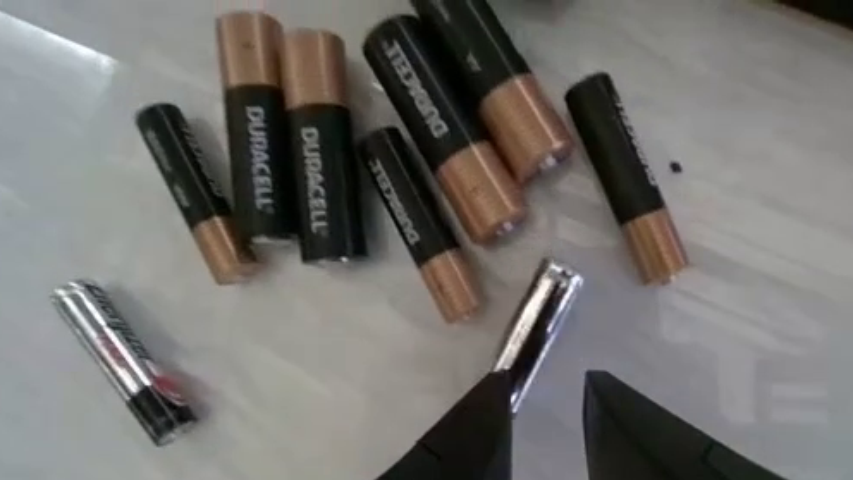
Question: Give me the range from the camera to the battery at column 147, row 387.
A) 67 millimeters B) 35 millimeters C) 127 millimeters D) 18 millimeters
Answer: C

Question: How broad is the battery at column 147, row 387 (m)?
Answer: 0.010 meters

